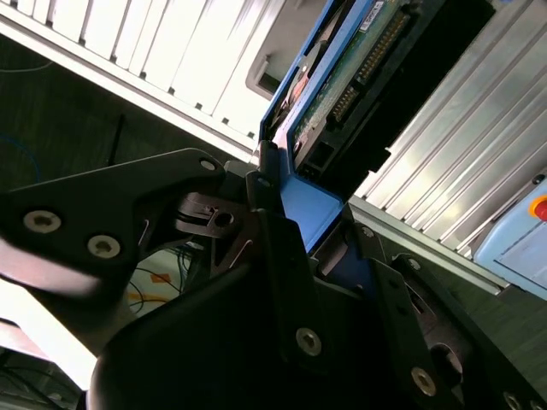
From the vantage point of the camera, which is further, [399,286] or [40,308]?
[399,286]

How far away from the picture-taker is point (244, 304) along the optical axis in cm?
7.5

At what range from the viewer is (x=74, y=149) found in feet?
4.457

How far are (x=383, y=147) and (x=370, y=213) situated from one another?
43.3 centimetres

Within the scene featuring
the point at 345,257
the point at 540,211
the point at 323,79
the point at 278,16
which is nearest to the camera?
the point at 345,257

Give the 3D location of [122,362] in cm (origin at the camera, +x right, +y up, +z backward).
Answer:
(-2.4, -2.6, -5.4)

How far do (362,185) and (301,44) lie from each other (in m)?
0.221

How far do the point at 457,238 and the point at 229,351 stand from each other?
587mm

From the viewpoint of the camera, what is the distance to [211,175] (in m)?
0.107

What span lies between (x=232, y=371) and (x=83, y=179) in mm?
57

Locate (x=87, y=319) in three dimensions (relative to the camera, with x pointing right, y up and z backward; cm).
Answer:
(-3.7, -2.3, -6.6)

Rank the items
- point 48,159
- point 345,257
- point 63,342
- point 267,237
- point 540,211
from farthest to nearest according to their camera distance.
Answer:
1. point 48,159
2. point 540,211
3. point 345,257
4. point 267,237
5. point 63,342

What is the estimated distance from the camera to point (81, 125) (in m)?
1.304

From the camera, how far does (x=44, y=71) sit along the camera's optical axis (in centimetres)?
120.3

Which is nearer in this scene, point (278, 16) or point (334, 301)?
point (334, 301)

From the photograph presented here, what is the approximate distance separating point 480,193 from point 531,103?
13.9 cm

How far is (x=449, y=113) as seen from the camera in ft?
1.482

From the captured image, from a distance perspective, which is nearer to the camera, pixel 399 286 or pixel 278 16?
pixel 399 286

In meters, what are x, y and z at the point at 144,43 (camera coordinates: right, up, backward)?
(-0.160, 0.198, -0.416)

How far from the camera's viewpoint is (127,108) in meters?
1.266

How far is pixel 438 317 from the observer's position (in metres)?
0.107

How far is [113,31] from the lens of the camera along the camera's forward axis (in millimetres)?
410

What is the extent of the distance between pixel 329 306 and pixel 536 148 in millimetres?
537
